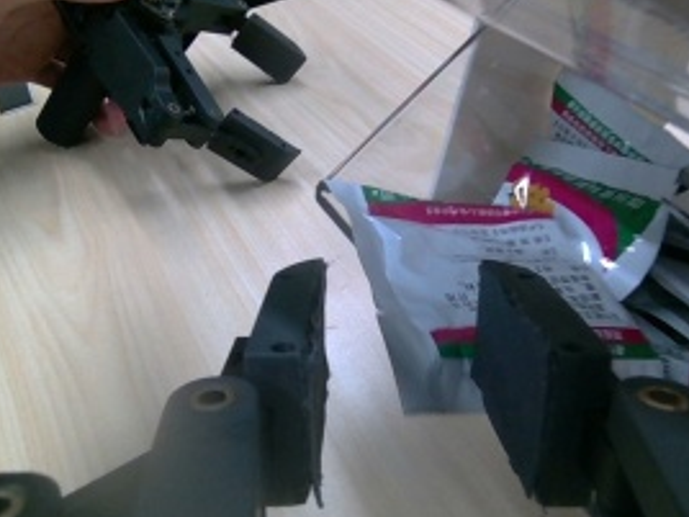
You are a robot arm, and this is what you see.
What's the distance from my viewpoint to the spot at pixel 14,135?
I'd say 34.0 cm.
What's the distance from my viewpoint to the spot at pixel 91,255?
I'd say 26.4 cm.
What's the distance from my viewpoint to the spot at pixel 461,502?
I'd say 17.3 cm.
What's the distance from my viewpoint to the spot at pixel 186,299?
I'd say 24.0 cm.
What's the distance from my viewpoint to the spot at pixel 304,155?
I'd say 30.5 cm.
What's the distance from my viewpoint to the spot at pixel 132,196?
I'd say 29.1 cm.
